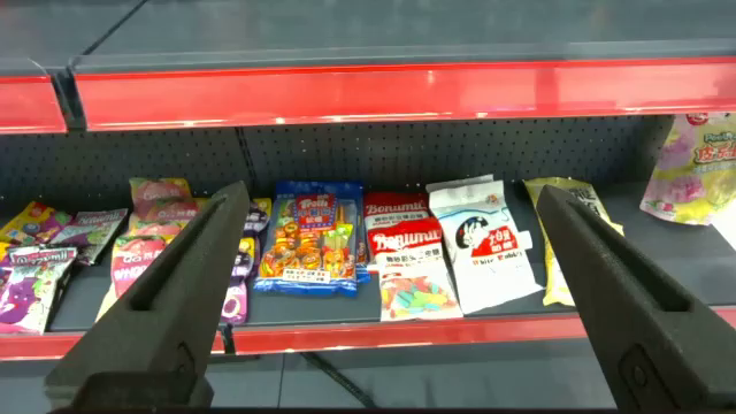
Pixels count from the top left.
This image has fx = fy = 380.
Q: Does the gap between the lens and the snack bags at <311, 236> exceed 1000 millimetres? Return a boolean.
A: false
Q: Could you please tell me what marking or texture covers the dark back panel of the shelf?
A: Rows of small holes
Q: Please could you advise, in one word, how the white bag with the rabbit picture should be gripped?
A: Gently
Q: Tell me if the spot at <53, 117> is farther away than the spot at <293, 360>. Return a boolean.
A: false
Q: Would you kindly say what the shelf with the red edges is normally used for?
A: It is normally used for storing and displaying goods.
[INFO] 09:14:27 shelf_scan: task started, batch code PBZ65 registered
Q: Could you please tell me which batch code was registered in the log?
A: The registered batch code is PBZ65.
